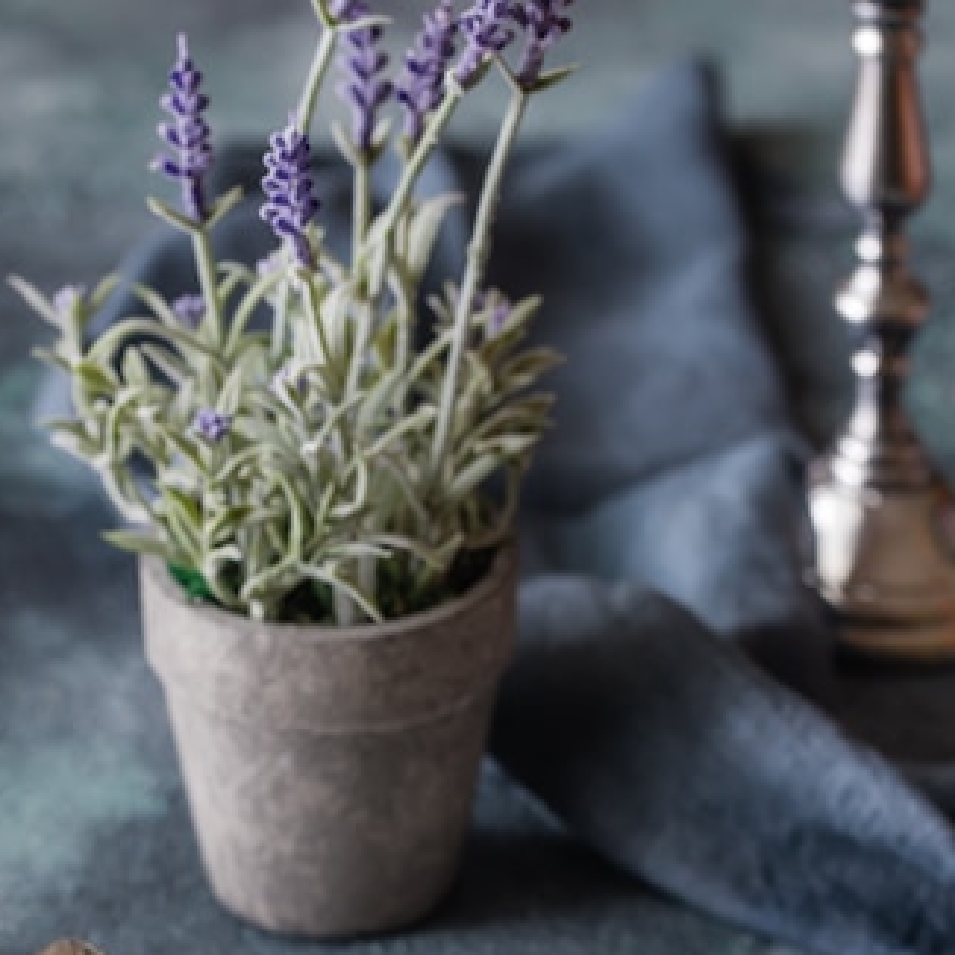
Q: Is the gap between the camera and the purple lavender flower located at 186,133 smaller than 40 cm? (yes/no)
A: No.
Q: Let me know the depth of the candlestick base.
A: 119.4 cm.
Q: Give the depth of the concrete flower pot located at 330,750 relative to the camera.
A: 102.3 cm.
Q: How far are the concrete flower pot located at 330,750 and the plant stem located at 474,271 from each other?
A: 12.1 cm.
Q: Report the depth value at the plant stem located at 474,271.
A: 98.1 cm.
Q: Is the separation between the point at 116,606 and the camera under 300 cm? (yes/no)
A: Yes.
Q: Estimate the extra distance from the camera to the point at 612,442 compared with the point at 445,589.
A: 22.2 cm.
